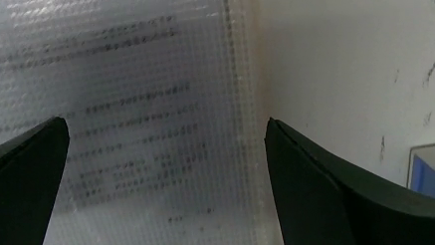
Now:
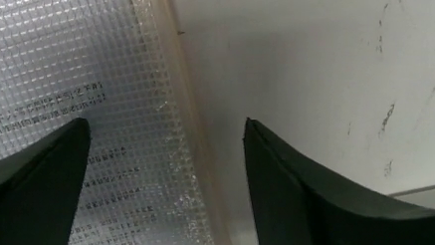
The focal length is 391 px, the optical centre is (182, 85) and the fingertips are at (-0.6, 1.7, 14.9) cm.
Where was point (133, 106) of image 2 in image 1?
[202, 40]
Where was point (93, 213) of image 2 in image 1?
[147, 148]
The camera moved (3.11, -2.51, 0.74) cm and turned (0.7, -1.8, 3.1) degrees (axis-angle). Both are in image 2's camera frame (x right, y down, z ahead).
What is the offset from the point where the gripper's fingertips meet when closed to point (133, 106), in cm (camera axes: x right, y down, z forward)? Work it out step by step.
In image 1: (202, 40)
Lens distortion: small
Without the rotation = (202, 40) rotated by (-0.7, 1.8, -3.1) degrees = (212, 43)
Disparity in x = 212 - 133 = 79 px
Pixels from centre = 212 - 182 = 30 px
Depth = (focal length * move right - pixels from centre * move ahead) / disparity = (391 * 3.11 - 30 * 0.74) / 79 = (1216.01 - 22.2) / 79 = 1193.81 / 79 = 15.1 cm
Right of the camera = (x - centre x) * depth / focal length = (133 - 182) * 15.1 / 391 = -1.9 cm
Down from the camera = (y - centre y) * depth / focal length = (106 - 85) * 15.1 / 391 = 0.8 cm
Offset = (right, down, depth) - fingertips = (-1.9, 0.8, 15.1) - (-0.6, 1.7, 14.9) = (-1.3, -0.9, 0.2) cm
Between the fingers? maybe
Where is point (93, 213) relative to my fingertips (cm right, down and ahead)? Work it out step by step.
In image 1: (147, 148)
Lens distortion: small
Without the rotation = (147, 148) rotated by (-0.7, 1.8, -3.1) degrees = (163, 154)
Disparity in x = 163 - 93 = 70 px
Pixels from centre = 163 - 182 = -19 px
Depth = (focal length * move right - pixels from centre * move ahead) / disparity = (391 * 3.11 - (-19) * 0.74) / 70 = (1216.01 - (-14.06)) / 70 = 1230.07 / 70 = 17.6 cm
Right of the camera = (x - centre x) * depth / focal length = (93 - 182) * 17.6 / 391 = -4.0 cm
Down from the camera = (y - centre y) * depth / focal length = (213 - 85) * 17.6 / 391 = 5.8 cm
Offset = (right, down, depth) - fingertips = (-4.0, 5.8, 17.6) - (-0.6, 1.7, 14.9) = (-3.4, 4.1, 2.7) cm
Between the fingers? no
